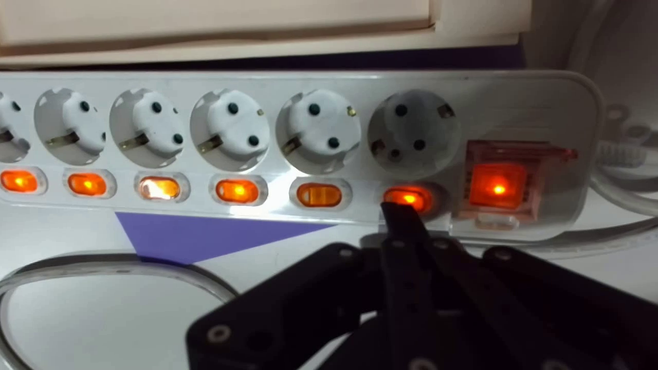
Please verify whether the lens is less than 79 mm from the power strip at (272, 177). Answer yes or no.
No.
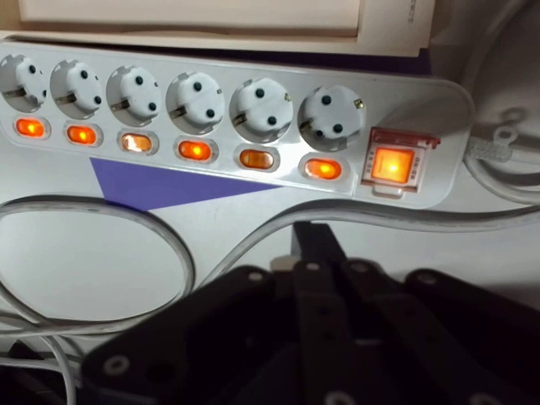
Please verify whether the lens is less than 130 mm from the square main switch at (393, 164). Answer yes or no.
No.
